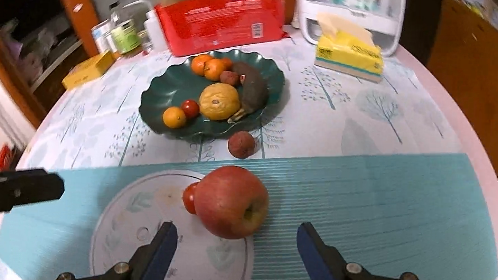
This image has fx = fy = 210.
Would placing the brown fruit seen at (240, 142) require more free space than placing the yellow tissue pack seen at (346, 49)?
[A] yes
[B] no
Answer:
B
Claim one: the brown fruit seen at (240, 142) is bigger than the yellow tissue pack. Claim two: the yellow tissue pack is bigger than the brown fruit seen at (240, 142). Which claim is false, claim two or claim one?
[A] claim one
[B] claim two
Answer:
A
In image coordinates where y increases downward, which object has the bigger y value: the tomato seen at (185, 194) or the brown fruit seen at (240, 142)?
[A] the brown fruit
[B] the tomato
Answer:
B
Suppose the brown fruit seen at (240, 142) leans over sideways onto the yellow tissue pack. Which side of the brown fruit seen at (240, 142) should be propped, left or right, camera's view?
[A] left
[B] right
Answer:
B
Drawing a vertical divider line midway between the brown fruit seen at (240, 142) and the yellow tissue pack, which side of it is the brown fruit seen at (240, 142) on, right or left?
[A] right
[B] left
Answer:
B
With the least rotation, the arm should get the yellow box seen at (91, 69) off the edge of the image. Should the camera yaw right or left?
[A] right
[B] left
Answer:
A
